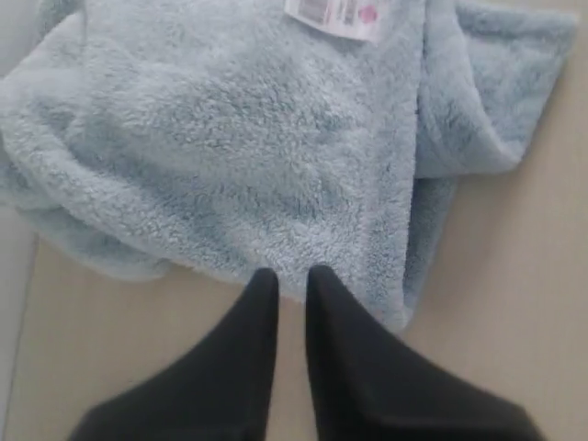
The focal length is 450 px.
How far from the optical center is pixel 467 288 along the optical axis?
195mm

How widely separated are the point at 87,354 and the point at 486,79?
0.863ft

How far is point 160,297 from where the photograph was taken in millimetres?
258

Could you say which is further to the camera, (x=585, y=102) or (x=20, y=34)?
(x=20, y=34)

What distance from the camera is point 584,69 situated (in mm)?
189

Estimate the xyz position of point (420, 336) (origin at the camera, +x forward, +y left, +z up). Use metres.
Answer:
(0.200, -0.056, -0.060)

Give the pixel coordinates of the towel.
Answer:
(240, 137)

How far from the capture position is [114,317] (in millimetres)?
269

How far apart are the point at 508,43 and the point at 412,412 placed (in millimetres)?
189

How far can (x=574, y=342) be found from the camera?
0.582ft

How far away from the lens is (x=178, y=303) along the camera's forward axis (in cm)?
25.3

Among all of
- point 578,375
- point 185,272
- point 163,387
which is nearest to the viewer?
point 163,387

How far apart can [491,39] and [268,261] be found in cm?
13.9

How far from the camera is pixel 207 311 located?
24.5cm

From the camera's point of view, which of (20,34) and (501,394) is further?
(20,34)

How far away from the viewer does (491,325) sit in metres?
0.190

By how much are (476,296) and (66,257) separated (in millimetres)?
242

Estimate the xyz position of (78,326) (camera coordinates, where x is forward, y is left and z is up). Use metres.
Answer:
(0.279, 0.131, -0.077)
